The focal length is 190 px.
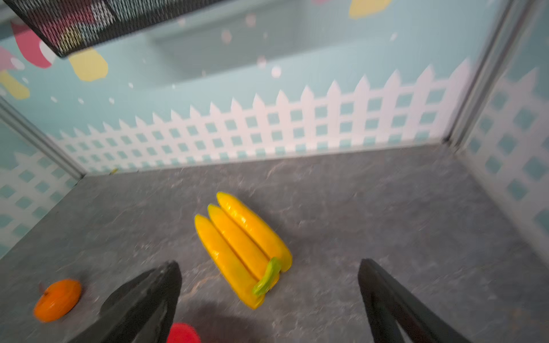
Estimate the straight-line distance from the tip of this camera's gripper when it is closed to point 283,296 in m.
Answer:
0.252

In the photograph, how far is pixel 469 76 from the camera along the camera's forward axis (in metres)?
0.383

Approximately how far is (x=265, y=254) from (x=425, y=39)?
0.467 m

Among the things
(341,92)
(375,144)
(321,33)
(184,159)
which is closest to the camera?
(321,33)

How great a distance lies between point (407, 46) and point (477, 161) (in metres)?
0.283

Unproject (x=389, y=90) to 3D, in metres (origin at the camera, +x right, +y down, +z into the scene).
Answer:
(0.261, -0.151, 0.423)

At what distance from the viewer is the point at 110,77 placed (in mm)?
490

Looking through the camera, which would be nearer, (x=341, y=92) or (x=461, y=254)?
(x=461, y=254)

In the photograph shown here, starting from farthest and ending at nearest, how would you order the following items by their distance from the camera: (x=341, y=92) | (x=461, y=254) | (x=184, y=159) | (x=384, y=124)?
(x=184, y=159)
(x=384, y=124)
(x=341, y=92)
(x=461, y=254)

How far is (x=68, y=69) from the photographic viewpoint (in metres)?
0.489

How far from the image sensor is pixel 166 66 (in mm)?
454

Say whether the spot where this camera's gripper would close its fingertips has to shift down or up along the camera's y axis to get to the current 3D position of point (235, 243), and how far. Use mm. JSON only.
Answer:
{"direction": "down", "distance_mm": 80}

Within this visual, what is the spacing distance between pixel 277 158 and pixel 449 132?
0.417 meters

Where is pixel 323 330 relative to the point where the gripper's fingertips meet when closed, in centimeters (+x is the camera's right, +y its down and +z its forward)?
(7.3, 16.3, 16.8)

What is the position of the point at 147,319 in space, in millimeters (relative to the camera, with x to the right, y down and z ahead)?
(-46, 55, 72)

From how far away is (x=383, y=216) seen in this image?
0.353 metres

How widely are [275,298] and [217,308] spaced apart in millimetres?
95

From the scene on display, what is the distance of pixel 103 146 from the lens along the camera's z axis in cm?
64.7

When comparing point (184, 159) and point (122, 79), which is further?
point (184, 159)

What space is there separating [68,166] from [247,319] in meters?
0.838

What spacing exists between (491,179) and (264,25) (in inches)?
21.27

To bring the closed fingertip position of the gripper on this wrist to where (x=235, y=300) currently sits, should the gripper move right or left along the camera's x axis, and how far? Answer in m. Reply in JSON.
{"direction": "left", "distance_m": 0.055}

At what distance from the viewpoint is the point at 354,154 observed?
47.4cm

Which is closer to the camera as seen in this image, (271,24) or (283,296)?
(283,296)

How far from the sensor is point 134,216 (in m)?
0.495

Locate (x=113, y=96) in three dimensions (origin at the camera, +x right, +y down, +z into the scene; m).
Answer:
(-0.426, -0.172, 0.521)

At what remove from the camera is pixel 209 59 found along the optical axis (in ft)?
1.416
